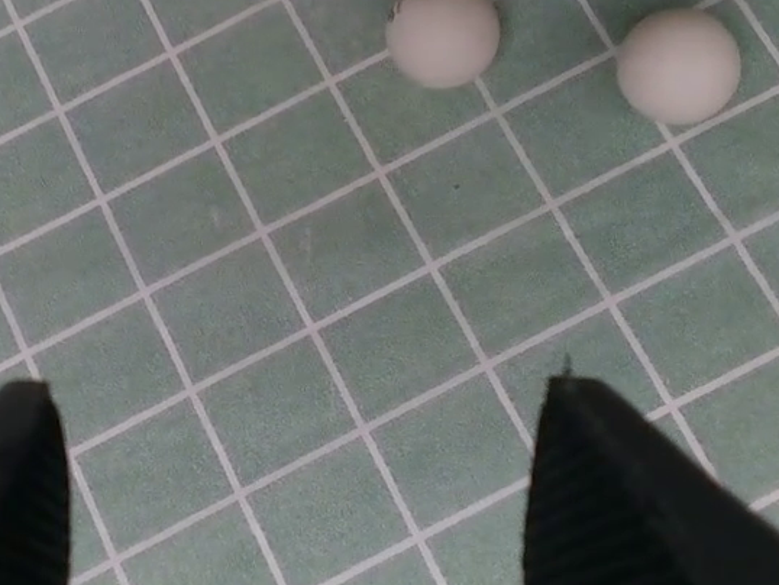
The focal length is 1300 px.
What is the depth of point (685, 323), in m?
0.446
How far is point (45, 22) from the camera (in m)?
0.506
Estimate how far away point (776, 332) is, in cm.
44.2
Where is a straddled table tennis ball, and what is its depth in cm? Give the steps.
Location: (682, 61)
Edge pixels: (619, 67), (740, 67)
Size in pixels = 740 − 619 = 121 px
Real size ≈ 3.9 cm
Depth = focal length × real size / size in pixels = 1300 × 3.9 / 121 = 41.9 cm
